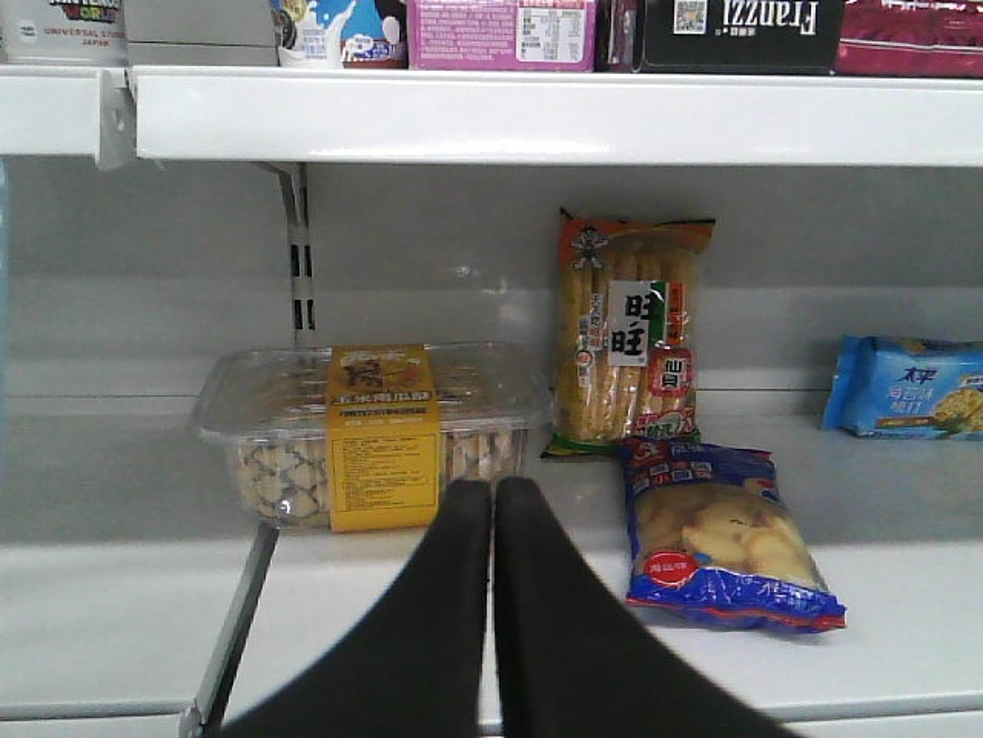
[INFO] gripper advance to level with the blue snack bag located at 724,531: 11.7 inches
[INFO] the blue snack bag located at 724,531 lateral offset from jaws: right by 5.8 inches
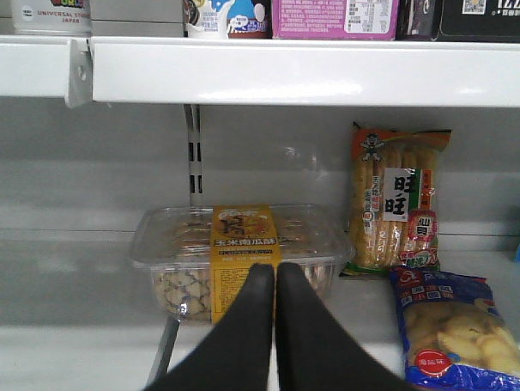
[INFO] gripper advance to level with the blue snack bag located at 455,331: 9.3 inches
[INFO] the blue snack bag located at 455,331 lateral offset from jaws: right by 7.0 inches
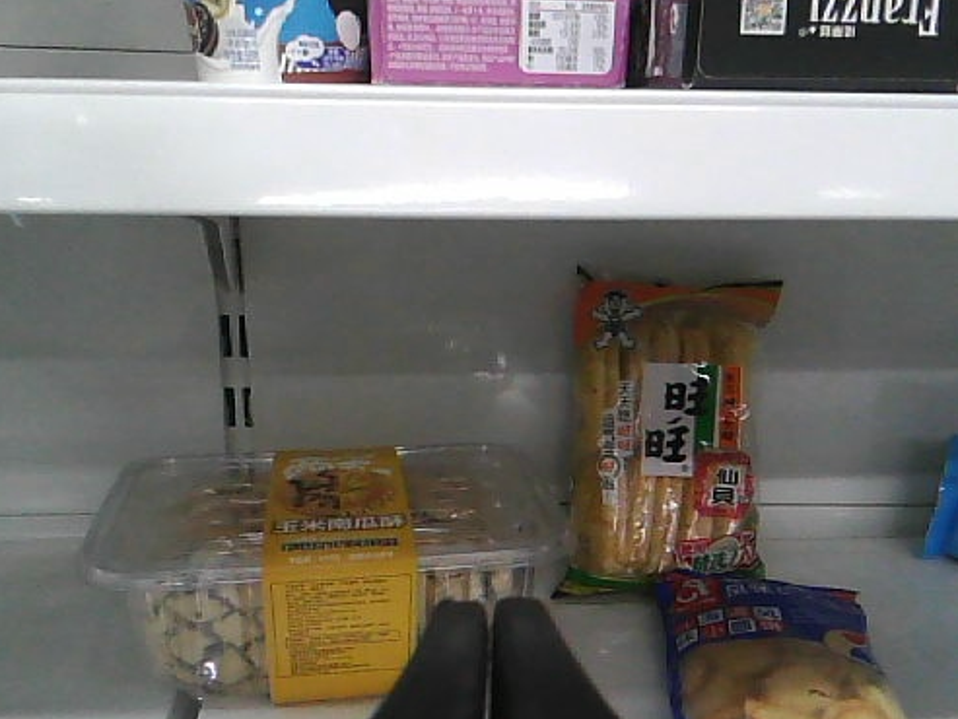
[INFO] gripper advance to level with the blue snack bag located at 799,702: 10.6 inches
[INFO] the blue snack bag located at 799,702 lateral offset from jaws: right by 5.8 inches
